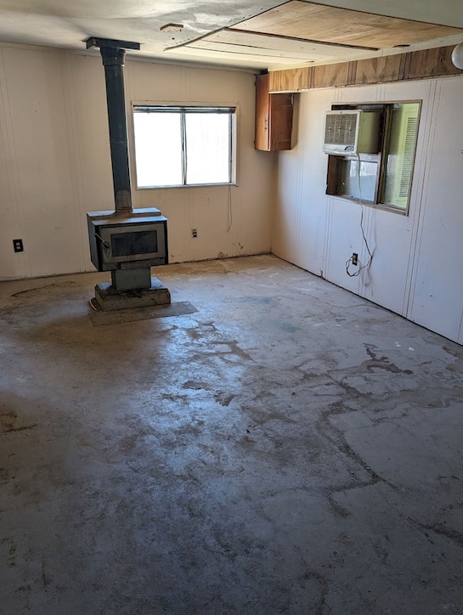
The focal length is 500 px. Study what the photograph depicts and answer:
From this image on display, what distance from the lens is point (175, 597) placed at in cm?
198

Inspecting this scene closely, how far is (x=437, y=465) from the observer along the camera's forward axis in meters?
2.77

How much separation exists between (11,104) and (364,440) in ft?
16.2

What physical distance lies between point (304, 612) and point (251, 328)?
9.21 feet

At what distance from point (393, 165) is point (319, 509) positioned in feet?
11.9

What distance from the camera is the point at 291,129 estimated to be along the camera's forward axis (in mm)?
6239

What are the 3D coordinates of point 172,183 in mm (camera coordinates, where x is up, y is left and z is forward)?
(1581, 751, 6372)

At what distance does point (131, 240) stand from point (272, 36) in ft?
6.98

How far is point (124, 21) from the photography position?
11.2 ft

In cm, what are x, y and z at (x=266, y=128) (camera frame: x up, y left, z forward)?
(223, -43, 622)

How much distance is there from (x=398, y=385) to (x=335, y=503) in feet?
4.52

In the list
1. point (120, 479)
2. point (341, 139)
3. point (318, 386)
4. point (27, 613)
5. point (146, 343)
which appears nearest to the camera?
point (27, 613)

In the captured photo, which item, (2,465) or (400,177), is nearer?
(2,465)

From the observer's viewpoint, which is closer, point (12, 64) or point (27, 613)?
point (27, 613)

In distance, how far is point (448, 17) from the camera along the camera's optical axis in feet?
9.78

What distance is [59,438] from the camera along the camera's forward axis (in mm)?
2944

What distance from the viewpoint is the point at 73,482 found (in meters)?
2.58

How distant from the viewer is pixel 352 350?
4.16 m

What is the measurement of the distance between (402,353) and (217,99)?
13.1 ft

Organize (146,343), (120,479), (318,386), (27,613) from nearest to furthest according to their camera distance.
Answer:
(27,613)
(120,479)
(318,386)
(146,343)

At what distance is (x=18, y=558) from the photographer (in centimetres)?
214

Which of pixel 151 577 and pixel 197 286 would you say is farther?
pixel 197 286

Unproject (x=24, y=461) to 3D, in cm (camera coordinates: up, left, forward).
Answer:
(-85, 115, 274)
